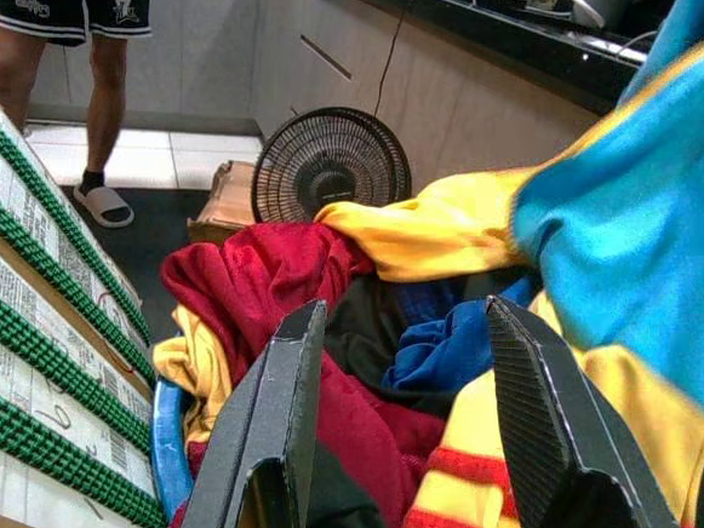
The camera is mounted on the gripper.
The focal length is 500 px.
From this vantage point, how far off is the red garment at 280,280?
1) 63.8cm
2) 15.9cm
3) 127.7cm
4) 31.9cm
4)

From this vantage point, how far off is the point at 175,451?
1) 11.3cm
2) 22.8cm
2)

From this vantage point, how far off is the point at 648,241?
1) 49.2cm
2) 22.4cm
2)

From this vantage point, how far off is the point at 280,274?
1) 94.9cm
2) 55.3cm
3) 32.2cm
3)

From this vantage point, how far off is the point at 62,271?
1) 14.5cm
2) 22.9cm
2)

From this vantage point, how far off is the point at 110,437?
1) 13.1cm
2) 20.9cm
2)

